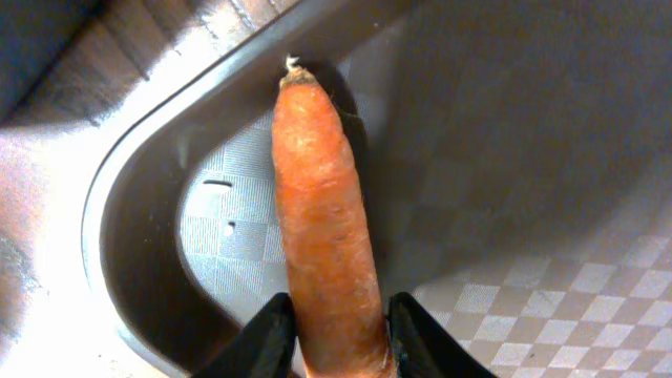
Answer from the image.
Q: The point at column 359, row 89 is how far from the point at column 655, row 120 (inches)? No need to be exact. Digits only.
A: 3
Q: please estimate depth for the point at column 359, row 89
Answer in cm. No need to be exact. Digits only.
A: 8
